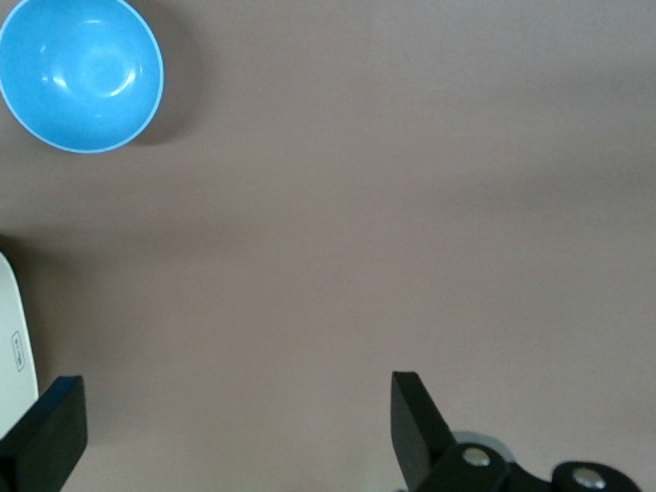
Could you work out the full three-part move from my fingertips to the blue bowl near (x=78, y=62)? (Unit: millimetres) A rough figure will do.
Approximately 163 mm to the left, 148 mm up and 304 mm forward.
